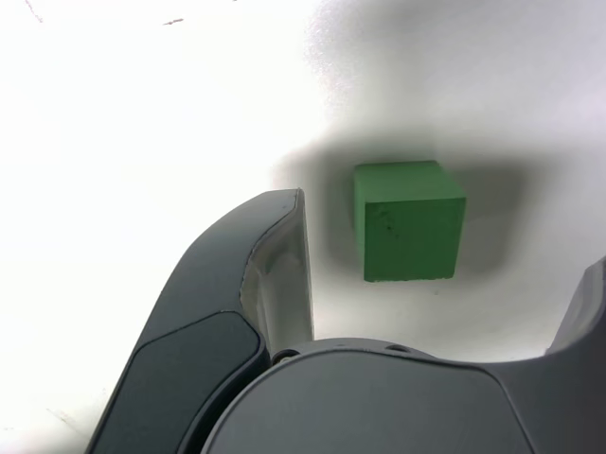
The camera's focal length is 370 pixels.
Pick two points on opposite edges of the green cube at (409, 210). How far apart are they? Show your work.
Physical span ~ 5.4 cm
Opposite edges: (409, 162), (411, 280)
Span in pixels = sqrt((411 - 409)**2 + (280 - 162)**2) = 118 px
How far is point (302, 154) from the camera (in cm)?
17.4
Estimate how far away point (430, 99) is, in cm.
15.9
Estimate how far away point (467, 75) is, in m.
0.154
